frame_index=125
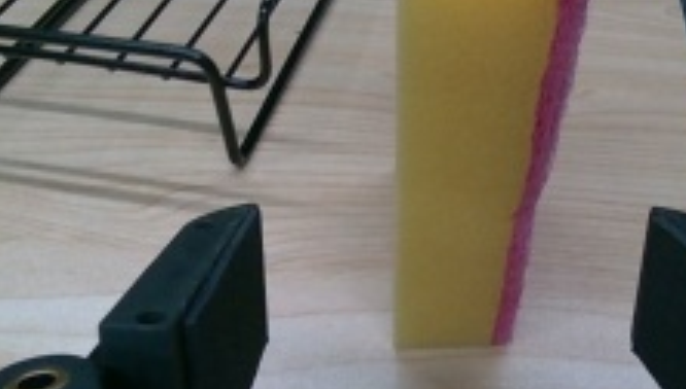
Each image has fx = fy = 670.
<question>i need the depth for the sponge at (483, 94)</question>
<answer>I'd say 11.1 cm.</answer>
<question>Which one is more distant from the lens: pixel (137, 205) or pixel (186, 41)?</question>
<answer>That would be pixel (186, 41).</answer>
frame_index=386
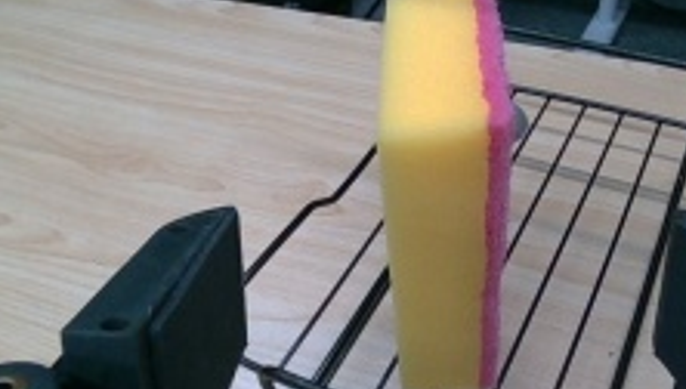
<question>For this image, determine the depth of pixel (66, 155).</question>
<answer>Roughly 39.9 cm.</answer>
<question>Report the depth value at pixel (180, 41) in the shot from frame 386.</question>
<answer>47.8 cm.</answer>
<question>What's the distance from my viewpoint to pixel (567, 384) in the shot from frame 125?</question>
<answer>Around 16.3 cm.</answer>
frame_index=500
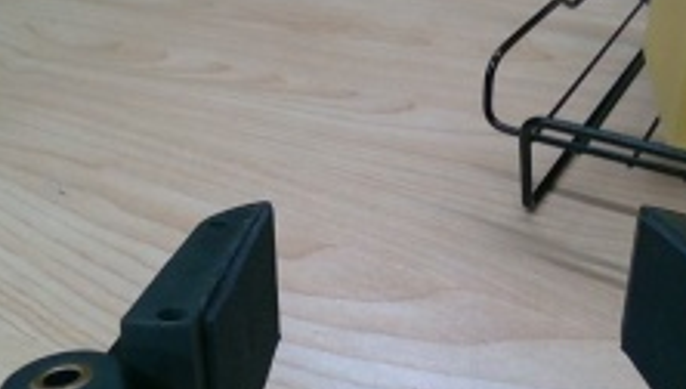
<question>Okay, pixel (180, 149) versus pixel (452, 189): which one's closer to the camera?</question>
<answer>Pixel (452, 189) is the nearer one.</answer>
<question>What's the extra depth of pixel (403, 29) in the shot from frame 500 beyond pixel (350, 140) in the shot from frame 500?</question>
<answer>It's 7.3 cm farther away.</answer>
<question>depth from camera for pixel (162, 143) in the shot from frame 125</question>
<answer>Pixel (162, 143) in the shot from frame 125 sits about 23.6 cm away.</answer>
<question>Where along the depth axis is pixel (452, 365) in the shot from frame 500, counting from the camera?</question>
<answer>Pixel (452, 365) in the shot from frame 500 sits about 20.8 cm away.</answer>
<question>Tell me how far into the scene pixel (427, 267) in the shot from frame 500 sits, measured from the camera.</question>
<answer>It's 24.2 cm away.</answer>
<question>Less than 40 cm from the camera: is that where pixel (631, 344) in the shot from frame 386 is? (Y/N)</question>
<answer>Y</answer>
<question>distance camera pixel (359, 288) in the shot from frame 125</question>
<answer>That's 18.8 cm.</answer>
